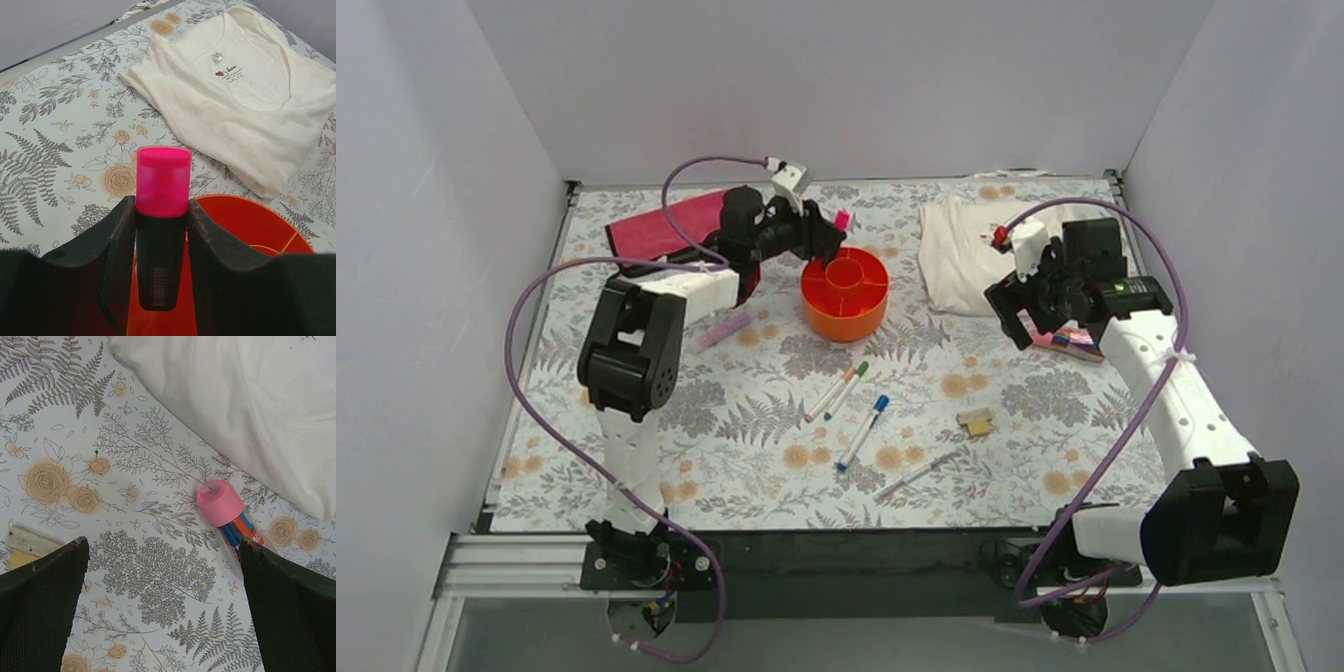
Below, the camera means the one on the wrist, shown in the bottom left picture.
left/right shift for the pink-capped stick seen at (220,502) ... right 5.6 centimeters
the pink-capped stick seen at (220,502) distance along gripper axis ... 9.9 centimeters
